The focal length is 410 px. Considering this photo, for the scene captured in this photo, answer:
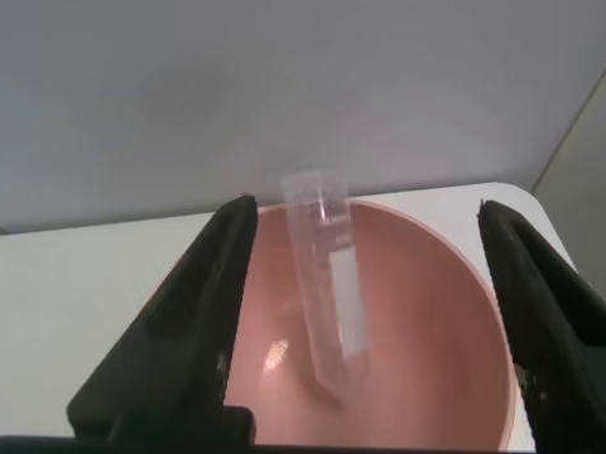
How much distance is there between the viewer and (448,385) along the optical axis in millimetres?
186

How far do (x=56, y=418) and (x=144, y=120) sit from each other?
16.6 centimetres

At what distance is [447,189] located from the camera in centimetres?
29.9

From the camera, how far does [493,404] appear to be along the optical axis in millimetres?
150

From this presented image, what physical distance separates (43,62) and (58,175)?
0.081m

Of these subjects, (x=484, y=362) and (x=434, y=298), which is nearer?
(x=484, y=362)

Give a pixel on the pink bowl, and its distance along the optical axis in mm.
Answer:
[438, 314], 197 mm

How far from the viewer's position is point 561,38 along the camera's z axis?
0.689ft

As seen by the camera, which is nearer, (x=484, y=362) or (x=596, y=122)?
(x=484, y=362)

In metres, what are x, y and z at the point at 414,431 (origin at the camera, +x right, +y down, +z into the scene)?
(0.054, 0.099, 0.192)

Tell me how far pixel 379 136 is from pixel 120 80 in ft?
0.485

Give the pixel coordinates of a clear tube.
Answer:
(330, 284)

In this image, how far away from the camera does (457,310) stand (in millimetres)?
185

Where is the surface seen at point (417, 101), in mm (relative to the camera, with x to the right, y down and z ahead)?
(68, -74, 238)

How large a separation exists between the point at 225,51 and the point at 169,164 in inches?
3.46

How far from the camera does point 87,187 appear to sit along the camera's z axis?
27.3 cm

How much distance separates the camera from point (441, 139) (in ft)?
0.867

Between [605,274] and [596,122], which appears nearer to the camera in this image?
[596,122]

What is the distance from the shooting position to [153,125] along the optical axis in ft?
0.779
